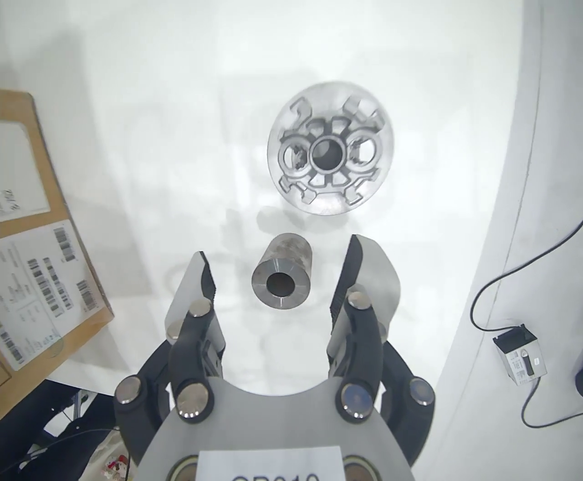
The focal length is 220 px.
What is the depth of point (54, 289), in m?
0.183
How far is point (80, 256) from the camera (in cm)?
20.7
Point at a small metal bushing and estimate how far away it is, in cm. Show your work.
Location: (280, 279)
Endpoints: (255, 269), (310, 272)
Span in pixels = √((310 − 255)² + (272 − 269)²) = 55 px
True span ≈ 3.5 cm
Depth = focal length × true span ÷ span in pixels = 220 × 3.5 ÷ 55 = 14.0 cm
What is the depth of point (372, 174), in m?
0.102
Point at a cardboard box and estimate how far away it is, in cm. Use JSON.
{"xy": [53, 303], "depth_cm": 18.1}
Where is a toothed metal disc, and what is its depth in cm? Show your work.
Location: (330, 137)
Endpoints: (268, 148), (393, 148)
Span in pixels = 393 − 268 = 125 px
True span ≈ 5.7 cm
Depth = focal length × true span ÷ span in pixels = 220 × 5.7 ÷ 125 = 10.0 cm
